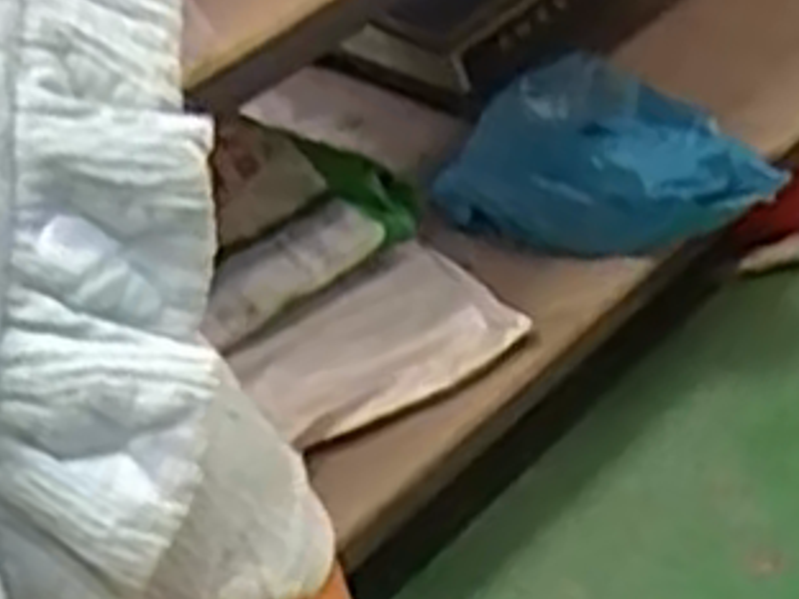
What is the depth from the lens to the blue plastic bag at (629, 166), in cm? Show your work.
Opposite edges: (435, 178), (787, 178)
True size across the line of sight ≈ 30.2 cm
Size in the image = 787 - 435 = 352 px
Focal length ≈ 1610 px
Distance from the camera = focal length · true size / size in the image = 1610 · 30.2 / 352 = 138.1 cm
